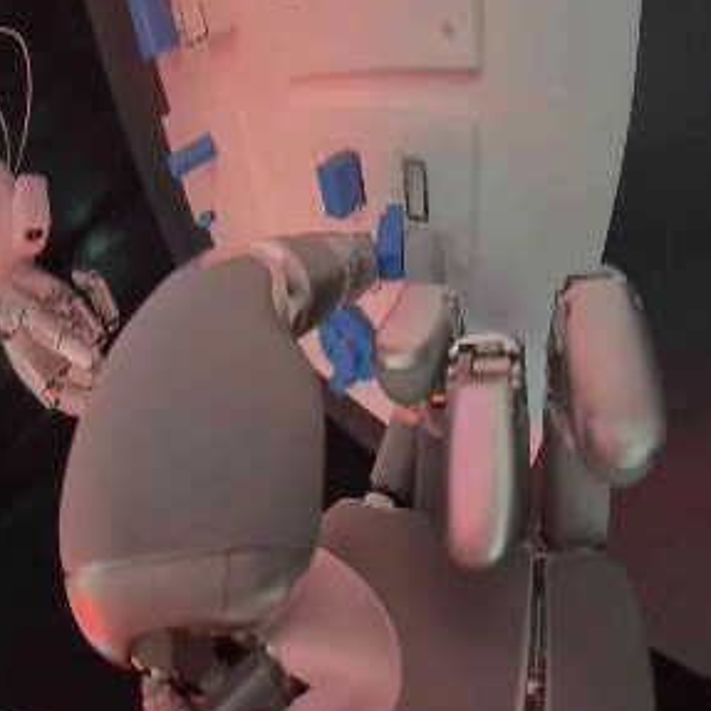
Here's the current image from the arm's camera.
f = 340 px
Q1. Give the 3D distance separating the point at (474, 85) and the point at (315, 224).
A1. approx. 129 mm

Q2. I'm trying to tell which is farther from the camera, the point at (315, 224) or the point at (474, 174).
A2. the point at (315, 224)

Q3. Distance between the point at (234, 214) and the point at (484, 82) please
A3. approx. 246 mm

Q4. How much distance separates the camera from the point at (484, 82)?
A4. approx. 97 mm

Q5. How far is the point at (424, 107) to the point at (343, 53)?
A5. approx. 41 mm

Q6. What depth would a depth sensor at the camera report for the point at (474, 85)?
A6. approx. 100 mm

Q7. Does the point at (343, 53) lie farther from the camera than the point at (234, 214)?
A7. no

